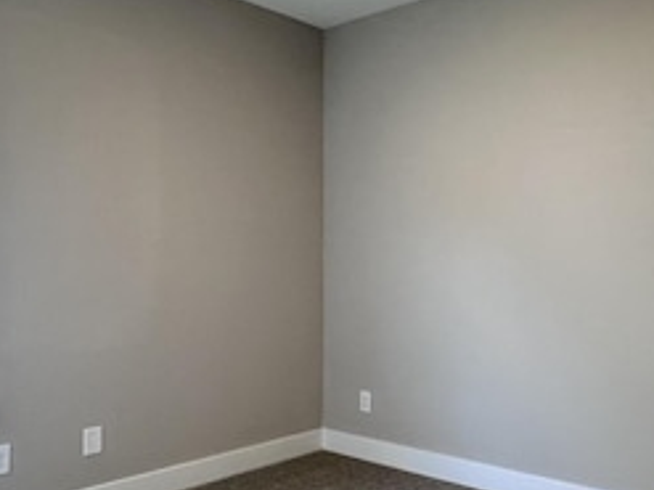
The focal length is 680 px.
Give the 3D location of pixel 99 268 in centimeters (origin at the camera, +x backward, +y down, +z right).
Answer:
(-341, 12, -102)

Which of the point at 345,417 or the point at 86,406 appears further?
the point at 345,417

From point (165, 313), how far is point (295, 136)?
4.28 feet

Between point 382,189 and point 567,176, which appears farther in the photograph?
point 382,189

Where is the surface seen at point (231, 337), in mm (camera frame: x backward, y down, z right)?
(-3880, 519, -488)

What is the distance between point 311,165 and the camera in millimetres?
4266

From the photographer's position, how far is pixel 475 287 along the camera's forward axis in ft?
11.4

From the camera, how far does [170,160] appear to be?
3652 millimetres

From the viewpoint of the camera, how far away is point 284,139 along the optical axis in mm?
4131

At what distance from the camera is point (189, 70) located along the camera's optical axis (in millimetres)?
3726

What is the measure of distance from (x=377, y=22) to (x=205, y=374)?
2.21m

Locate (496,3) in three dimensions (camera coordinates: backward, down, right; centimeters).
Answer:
(-340, -122, 88)

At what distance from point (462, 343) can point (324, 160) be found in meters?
1.48

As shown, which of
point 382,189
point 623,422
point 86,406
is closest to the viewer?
point 623,422

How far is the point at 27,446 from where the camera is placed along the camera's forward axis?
3.19 meters

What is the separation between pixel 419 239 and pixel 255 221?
3.09 feet

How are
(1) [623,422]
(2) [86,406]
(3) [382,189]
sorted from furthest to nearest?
(3) [382,189], (2) [86,406], (1) [623,422]

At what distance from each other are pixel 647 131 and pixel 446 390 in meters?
1.69

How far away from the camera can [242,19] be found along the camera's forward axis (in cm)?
394

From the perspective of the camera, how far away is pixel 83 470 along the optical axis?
11.0 ft

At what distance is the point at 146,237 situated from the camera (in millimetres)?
3567

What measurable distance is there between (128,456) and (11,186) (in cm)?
136
